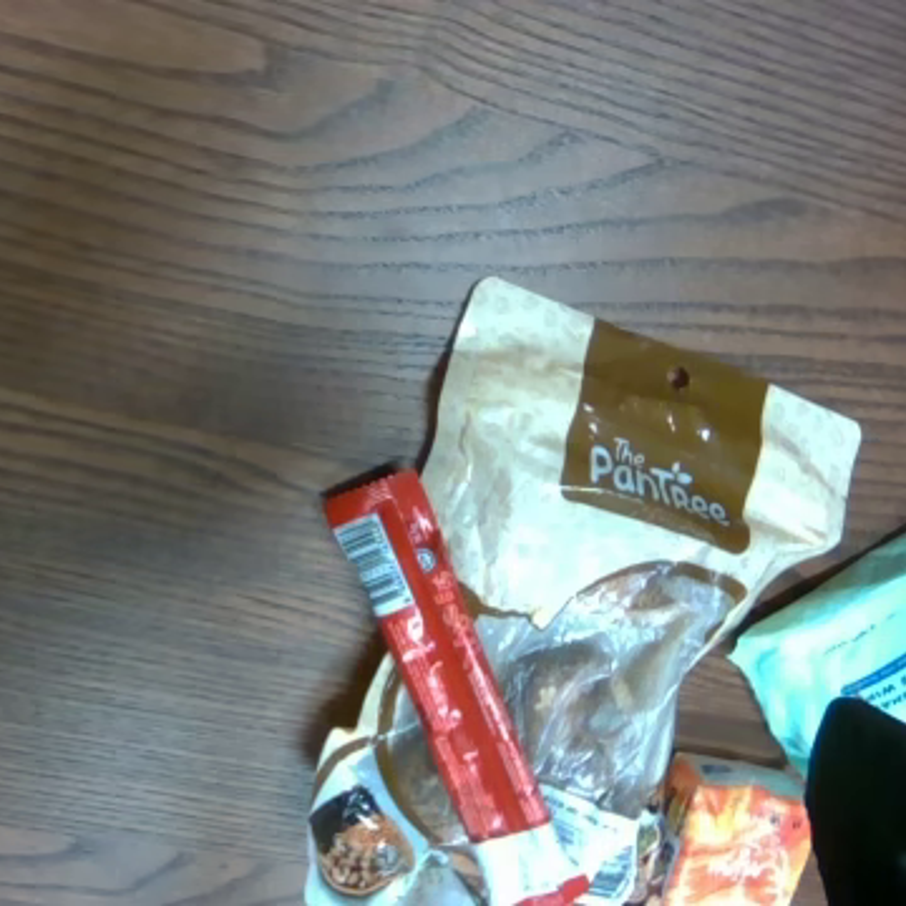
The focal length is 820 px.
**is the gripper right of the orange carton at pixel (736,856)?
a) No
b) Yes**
a

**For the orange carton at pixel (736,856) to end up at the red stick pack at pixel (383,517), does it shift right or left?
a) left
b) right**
a

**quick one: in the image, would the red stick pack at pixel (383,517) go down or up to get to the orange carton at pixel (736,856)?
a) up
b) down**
b

